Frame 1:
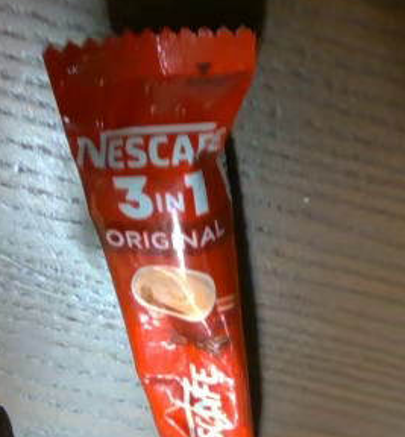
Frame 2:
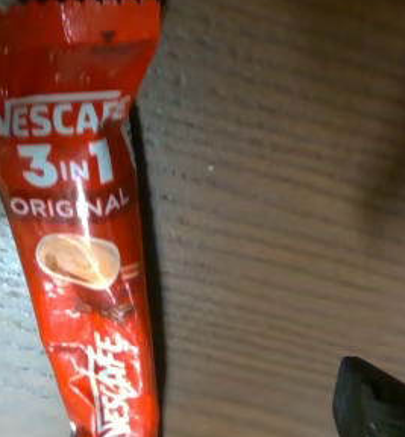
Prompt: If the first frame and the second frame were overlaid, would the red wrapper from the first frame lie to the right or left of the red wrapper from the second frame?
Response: right

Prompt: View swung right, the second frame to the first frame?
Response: no

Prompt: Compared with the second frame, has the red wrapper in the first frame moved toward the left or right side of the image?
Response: right

